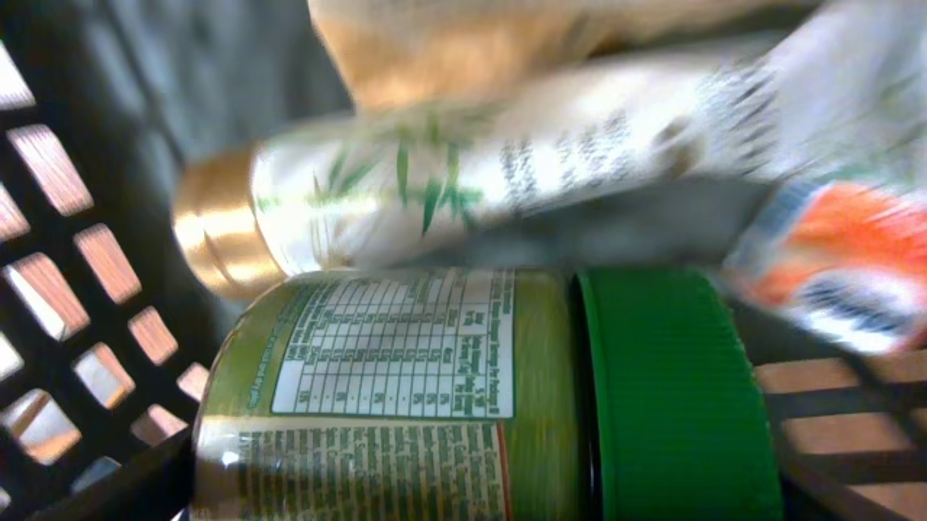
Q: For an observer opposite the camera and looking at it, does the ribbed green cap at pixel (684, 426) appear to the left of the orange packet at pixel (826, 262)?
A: No
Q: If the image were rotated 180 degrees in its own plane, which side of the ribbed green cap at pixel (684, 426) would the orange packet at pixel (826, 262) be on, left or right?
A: Left
